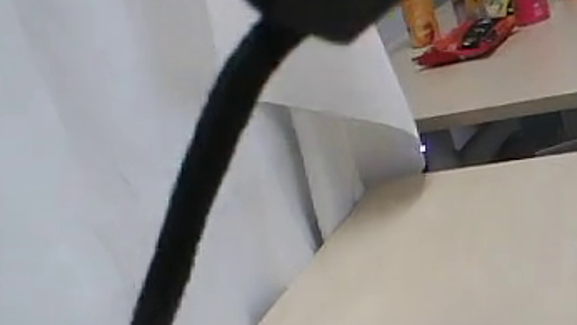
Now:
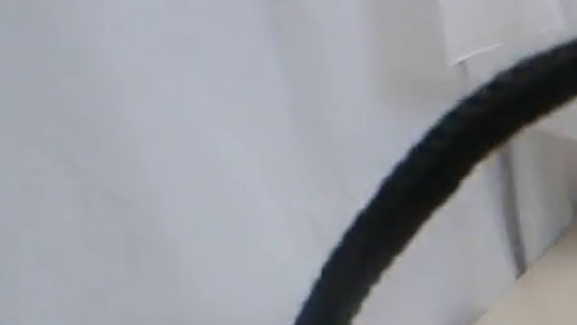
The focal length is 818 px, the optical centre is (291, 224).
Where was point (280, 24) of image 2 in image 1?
[36, 35]
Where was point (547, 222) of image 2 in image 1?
[340, 196]
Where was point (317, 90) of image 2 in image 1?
[85, 97]
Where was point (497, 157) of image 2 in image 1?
[284, 143]
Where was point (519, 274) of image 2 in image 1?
[316, 248]
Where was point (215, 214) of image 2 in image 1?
out of view
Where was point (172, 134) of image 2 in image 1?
out of view
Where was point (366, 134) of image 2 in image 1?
[143, 134]
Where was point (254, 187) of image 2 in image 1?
[27, 199]
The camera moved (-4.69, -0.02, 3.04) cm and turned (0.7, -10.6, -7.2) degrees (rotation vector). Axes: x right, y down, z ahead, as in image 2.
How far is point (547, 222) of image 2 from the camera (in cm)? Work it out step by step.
Same point in image 1: (340, 196)
Lens distortion: small
With the camera's turn undone = (340, 196) rotated by (-0.7, 10.6, 7.2) degrees = (498, 222)
Disparity in x = 498 - 547 = -49 px
Pixels from centre = 498 - 291 = 207 px
Depth = (focal length * move right - pixels from centre * move ahead) / disparity = (818 * (-4.69) - 207 * 3.04) / (-49) = (-3836.42 - 629.28) / (-49) = -4465.7 / (-49) = 91.1 cm
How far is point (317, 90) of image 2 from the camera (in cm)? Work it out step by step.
Same point in image 1: (85, 97)
Lens distortion: small
With the camera's turn undone = (85, 97) rotated by (-0.7, 10.6, 7.2) degrees = (257, 96)
Disparity in x = 257 - 317 = -60 px
Pixels from centre = 257 - 291 = -34 px
Depth = (focal length * move right - pixels from centre * move ahead) / disparity = (818 * (-4.69) - (-34) * 3.04) / (-60) = (-3836.42 - (-103.36)) / (-60) = -3733.06 / (-60) = 62.2 cm
